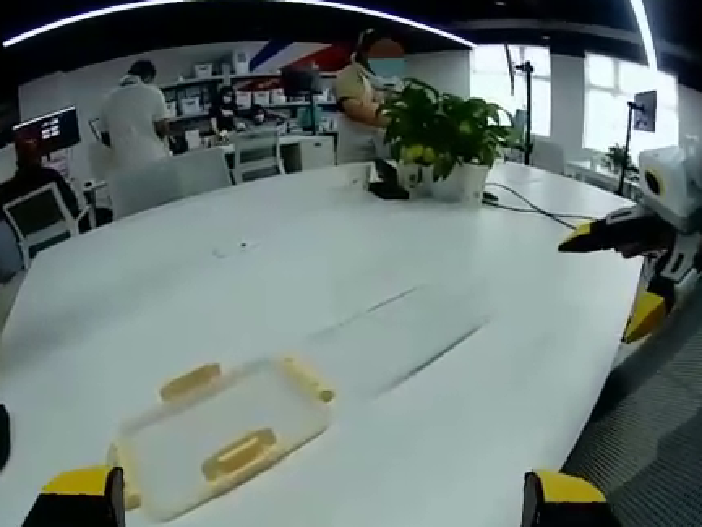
<question>Give me the difference in range between the potted plant located at [449, 133] and the white oval table located at [349, 304], the first being farther. Use a full sentence.</question>
<answer>The range offset of the potted plant located at [449, 133] beyond the white oval table located at [349, 304] is 0.378 m.</answer>
<question>Tell me which of the spot at pixel [566, 88] and the spot at pixel [443, 373] sits nearer to the lens. Use a full sentence.</question>
<answer>For the spot at pixel [566, 88] versus the spot at pixel [443, 373], closer to the camera is the spot at pixel [443, 373].</answer>
<question>closer one? the spot at pixel [380, 514] / the spot at pixel [287, 372]
Use a full sentence.</question>
<answer>In the depth comparison of the spot at pixel [380, 514] and the spot at pixel [287, 372], the closer one is the spot at pixel [380, 514].</answer>
<question>Which is more close to camera, the spot at pixel [114, 62] or the spot at pixel [250, 197]? Use a full sentence.</question>
<answer>Of the spot at pixel [114, 62] and the spot at pixel [250, 197], the shallower in depth is the spot at pixel [250, 197].</answer>
<question>Checking: how far is the spot at pixel [568, 213] from my camera right now? Use a full sentence.</question>
<answer>The estimated depth of the spot at pixel [568, 213] from the camera is 0.888 m.</answer>
<question>Find the real distance, not the image one, between the white oval table located at [349, 304] and the potted plant located at [449, 133]. Use a full sentence.</question>
<answer>A string stretched from the white oval table located at [349, 304] to the potted plant located at [449, 133] would measure 0.593 m.</answer>
